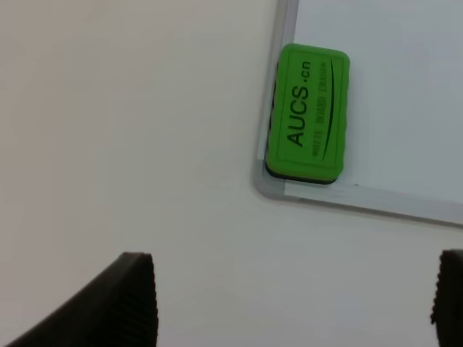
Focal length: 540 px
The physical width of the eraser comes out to 5.5 cm.
